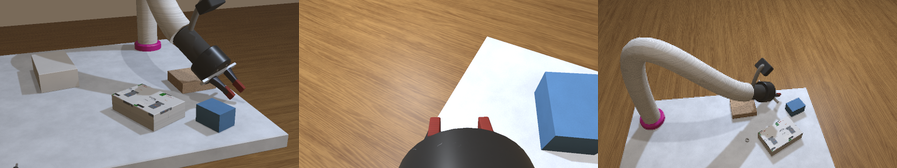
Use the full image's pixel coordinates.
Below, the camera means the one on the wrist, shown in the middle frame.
- which one is more distant the block at (568, 112) or the spot at (356, 11)
= spot at (356, 11)
- I need to know: is the spot at (480, 20) nearer the camera than the spot at (393, 114) is?
= no
- Work out how far the spot at (311, 132) is from the camera's viewpoint. Measure in cm. Leave out the unit.
= 99.8
- What is the Euclidean distance between the spot at (393, 114) and the block at (568, 112), in cm? Leave out the unit.
= 93.3
- Which one is farther, camera-wise: the spot at (499, 88) or the spot at (591, 110)?
= spot at (499, 88)
- Estimate the distance between the camera and the spot at (394, 80). Measure in cm. Leave out the unit.
= 113.2
- how far away is the spot at (591, 110) from the spot at (311, 132)
Measure in cm. Leave out the unit.
= 114.8
- Please compute the straight-line distance between the spot at (394, 80) and the spot at (480, 20). Measure in cm. Leave out the unit.
= 66.7
